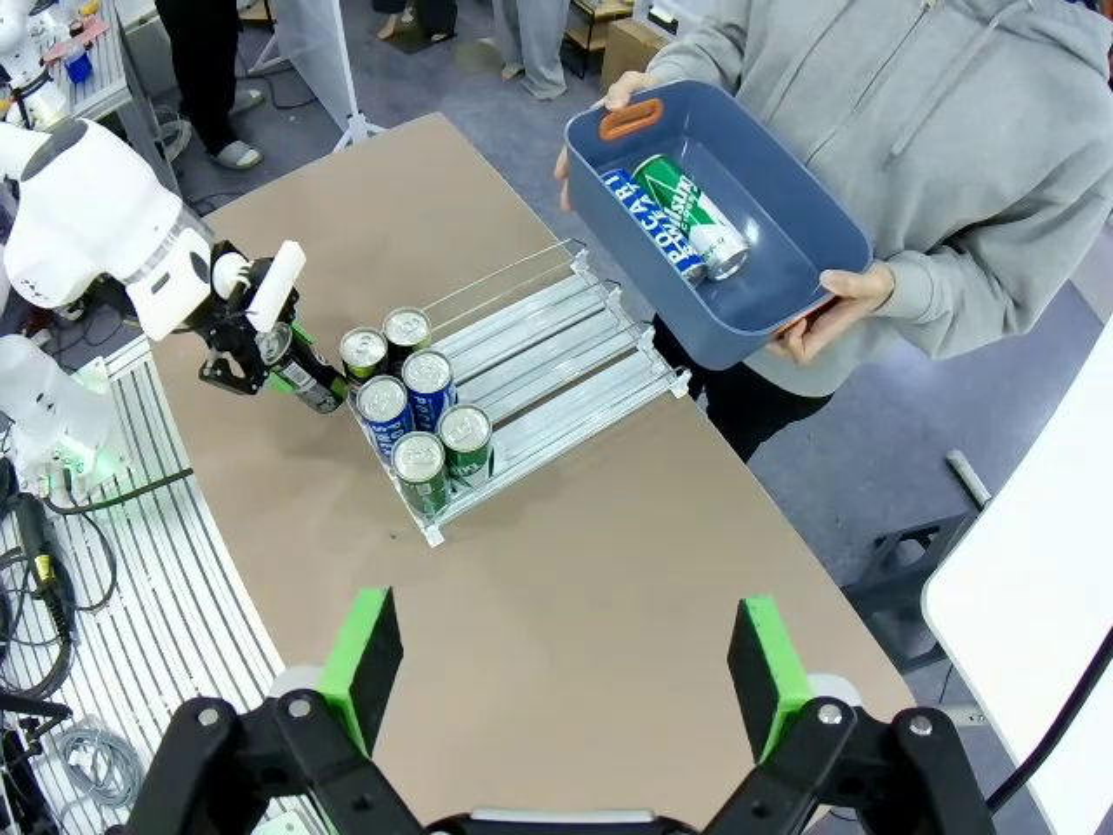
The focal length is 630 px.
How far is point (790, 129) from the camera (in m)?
0.583
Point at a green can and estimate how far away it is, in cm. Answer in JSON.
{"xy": [465, 425], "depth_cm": 60.7}
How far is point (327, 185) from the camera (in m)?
0.904
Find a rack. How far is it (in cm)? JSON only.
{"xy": [543, 347], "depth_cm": 80.6}
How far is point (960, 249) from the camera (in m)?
0.544
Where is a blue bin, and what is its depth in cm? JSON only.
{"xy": [802, 235], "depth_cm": 59.5}
